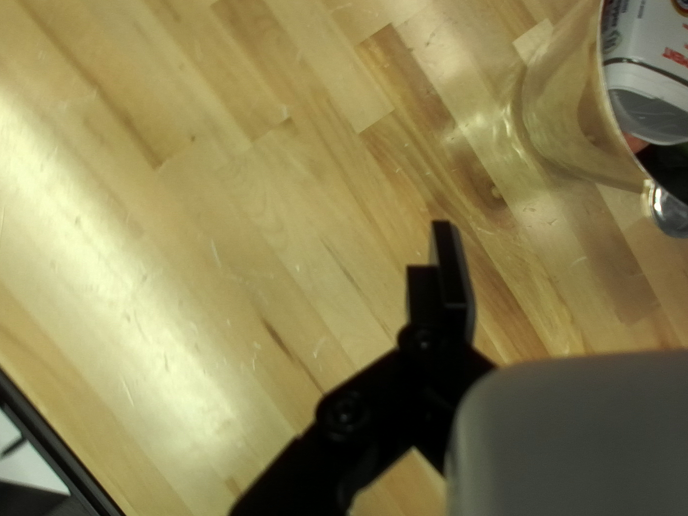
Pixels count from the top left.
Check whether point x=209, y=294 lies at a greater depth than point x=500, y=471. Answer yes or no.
yes
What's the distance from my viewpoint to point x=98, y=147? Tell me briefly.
Point x=98, y=147 has a depth from the camera of 38.3 cm.
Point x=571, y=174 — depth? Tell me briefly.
Looking through the camera, point x=571, y=174 is about 39.7 cm away.
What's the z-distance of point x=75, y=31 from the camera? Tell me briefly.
The camera's distance to point x=75, y=31 comes out to 37.1 cm.
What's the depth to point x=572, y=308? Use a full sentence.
The estimated depth of point x=572, y=308 from the camera is 41.5 cm.
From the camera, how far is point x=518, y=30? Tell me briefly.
Along the camera's viewing axis, point x=518, y=30 is 38.1 cm out.
